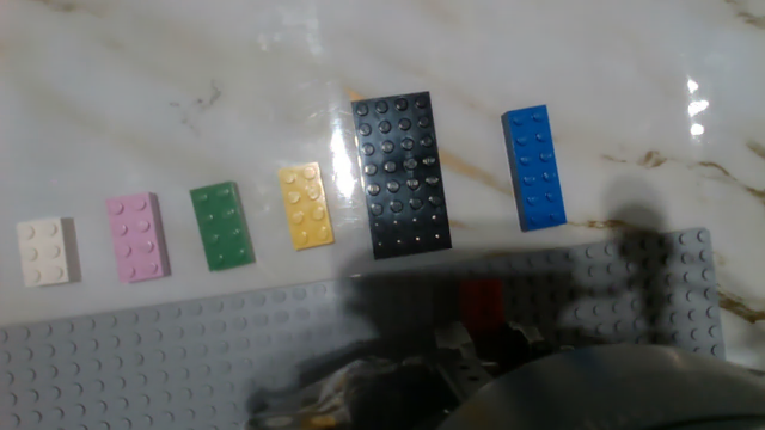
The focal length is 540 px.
<question>Counting the grey baseplate at 145,346 and the small red brick at 483,303, how many lie further right in the image than the small red brick at 483,303: none or one?</question>
<answer>None.</answer>
<question>In the camera image, which way does the gripper travel when it goes straight from the small red brick at 483,303 over to the grey baseplate at 145,346: right or left?</question>
<answer>Left.</answer>
